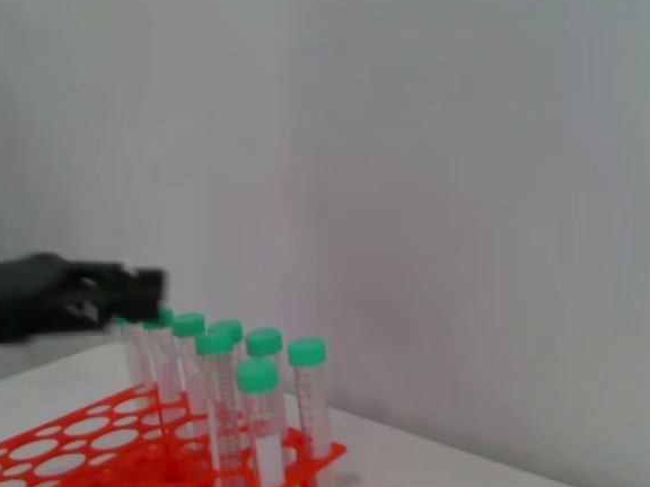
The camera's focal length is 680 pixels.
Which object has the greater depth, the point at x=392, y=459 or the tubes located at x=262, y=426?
The point at x=392, y=459.

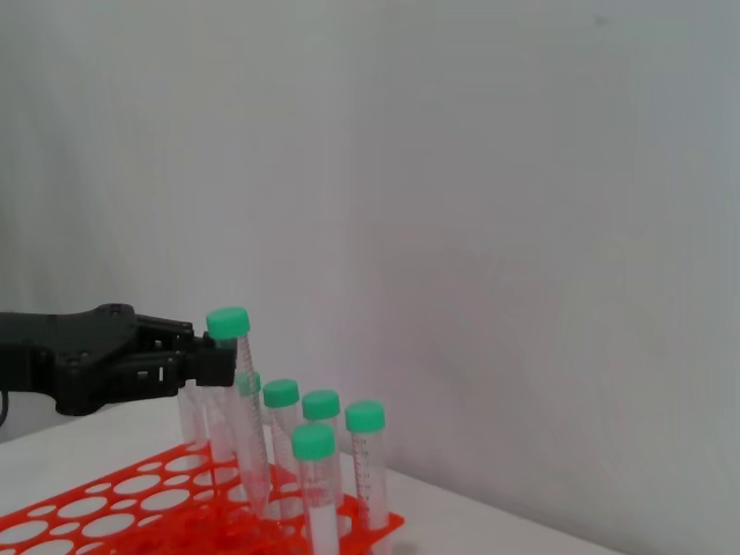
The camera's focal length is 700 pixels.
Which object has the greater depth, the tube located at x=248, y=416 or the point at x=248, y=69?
The point at x=248, y=69.

